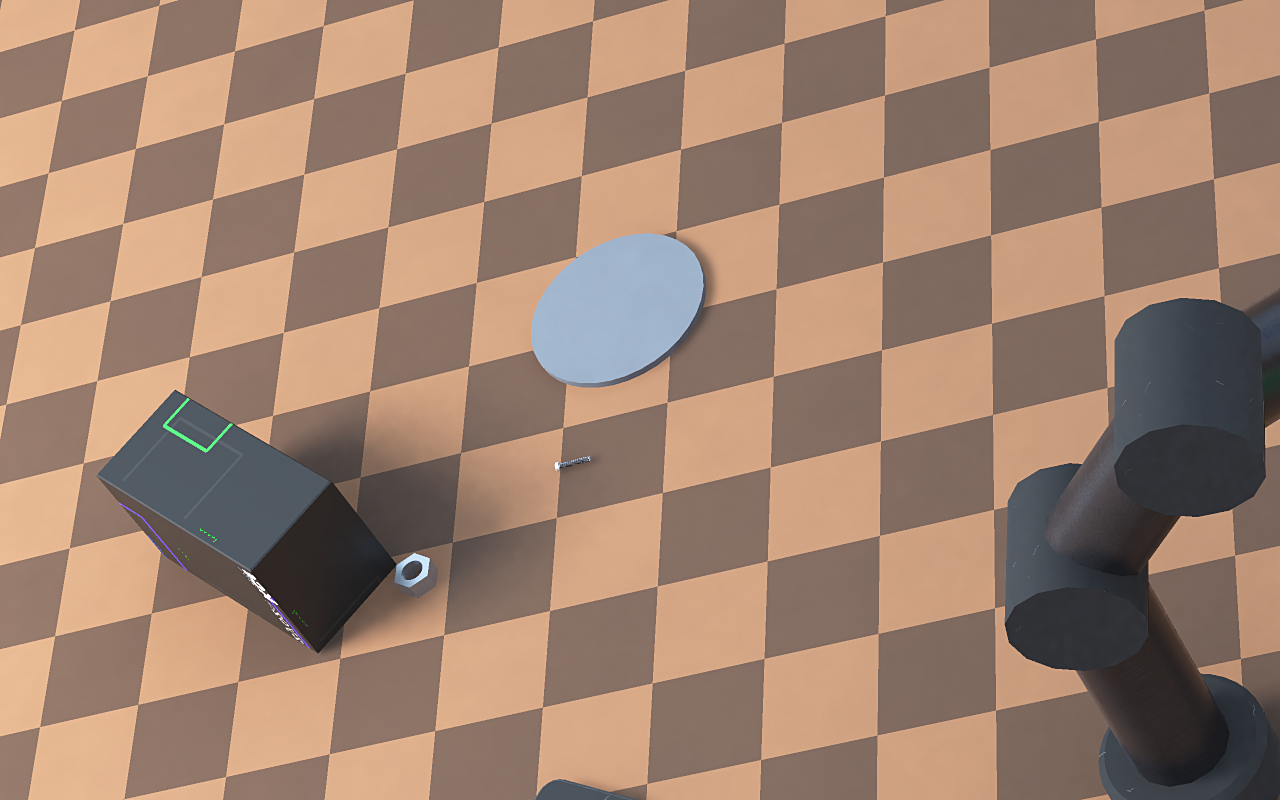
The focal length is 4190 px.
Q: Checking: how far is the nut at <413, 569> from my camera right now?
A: Estimated at 2.18 m.
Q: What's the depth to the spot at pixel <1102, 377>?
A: It's roughly 2.07 m from the lens.
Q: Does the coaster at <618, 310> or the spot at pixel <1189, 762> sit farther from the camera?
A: The coaster at <618, 310>.
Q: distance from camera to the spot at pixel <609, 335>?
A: It's roughly 2.23 m from the lens.
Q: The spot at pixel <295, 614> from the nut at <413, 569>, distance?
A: My estimate is 0.07 m.
